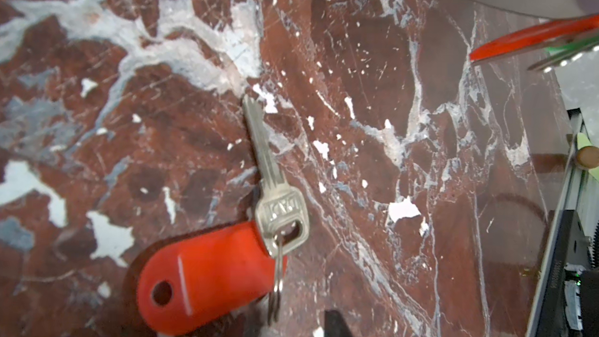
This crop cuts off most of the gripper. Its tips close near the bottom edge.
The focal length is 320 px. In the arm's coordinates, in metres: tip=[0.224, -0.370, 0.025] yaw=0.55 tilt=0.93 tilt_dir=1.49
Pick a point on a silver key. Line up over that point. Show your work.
Silver key: at (279, 213)
Going straight down, the gripper lands at: (259, 323)
Error right in the image ≈ 0.003 m
Error up in the image ≈ 0.033 m
Image right, in the arm's axes = (cos(yaw), sin(yaw)) = (cos(0.55), sin(0.55)) = (0.853, 0.523)
Image up, in the arm's axes = (-sin(yaw), cos(yaw)) = (-0.523, 0.853)
Move = error right · image right + error up · image up = 0.003 · (0.853, 0.523) + 0.033 · (-0.523, 0.853) = (-0.015, 0.030) m
Goal = tip + move = (0.224, -0.370) + (-0.015, 0.030) = (0.209, -0.340) m
Length of the move = √((-0.015)² + 0.030²) = 0.034 m
Already lined up (within 0.02 m)? 0.034 ≥ 0.02, so no
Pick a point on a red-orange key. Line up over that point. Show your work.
Red-orange key: at (207, 274)
Going straight down, the gripper lands at: (259, 323)
Error right in the image ≈ -0.023 m
Error up in the image ≈ 0.018 m
Image right, in the arm's axes = (cos(yaw), sin(yaw)) = (cos(0.55), sin(0.55)) = (0.853, 0.523)
Image up, in the arm's axes = (-sin(yaw), cos(yaw)) = (-0.523, 0.853)
Move = error right · image right + error up · image up = -0.023 · (0.853, 0.523) + 0.018 · (-0.523, 0.853) = (-0.029, 0.003) m
Goal = tip + move = (0.224, -0.370) + (-0.029, 0.003) = (0.195, -0.367) m
Length of the move = √((-0.029)² + 0.003²) = 0.029 m
Already lined up (within 0.02 m)? 0.029 ≥ 0.02, so no
